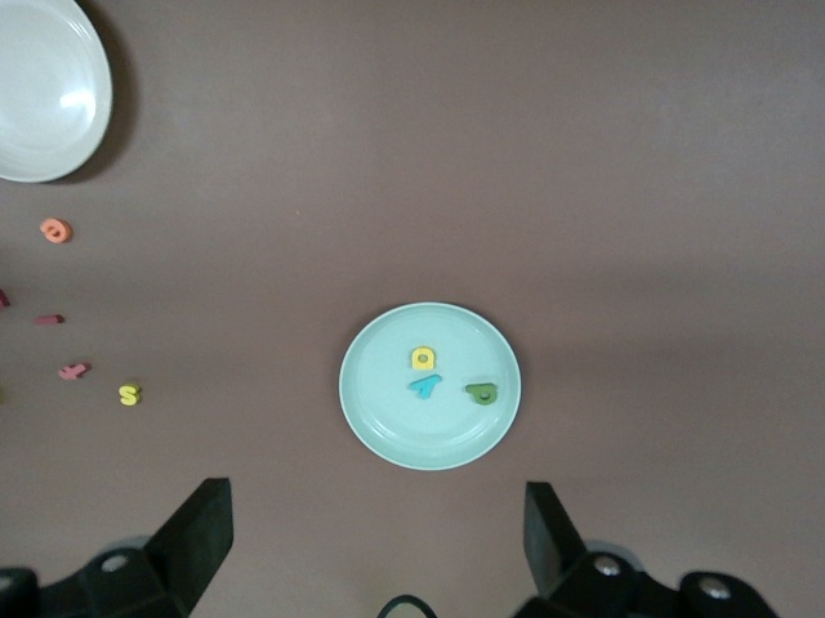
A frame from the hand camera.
To bring the tool in line with the blue plate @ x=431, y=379, nudge it right.
The distance from the camera to the blue plate is 559 mm.
